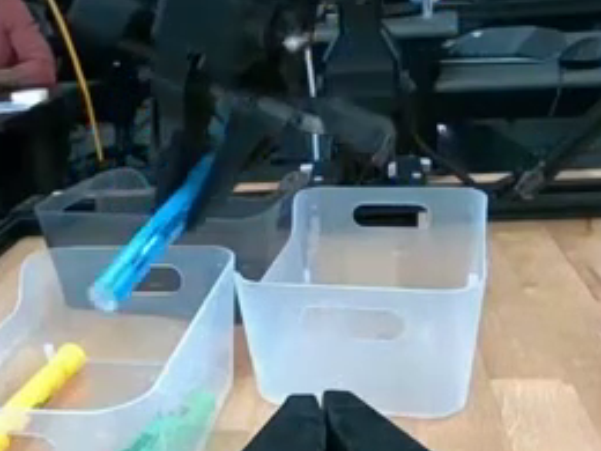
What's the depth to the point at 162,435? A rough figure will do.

About 13 inches from the camera.

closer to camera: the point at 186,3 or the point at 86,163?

That's the point at 186,3.

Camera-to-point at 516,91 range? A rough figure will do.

Approximately 42 inches.

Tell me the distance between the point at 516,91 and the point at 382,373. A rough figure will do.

About 29 inches, straight-line.

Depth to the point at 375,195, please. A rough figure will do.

Looks like 23 inches.

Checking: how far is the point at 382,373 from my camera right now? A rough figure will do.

It's about 17 inches away.

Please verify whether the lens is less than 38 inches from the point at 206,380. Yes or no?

Yes.

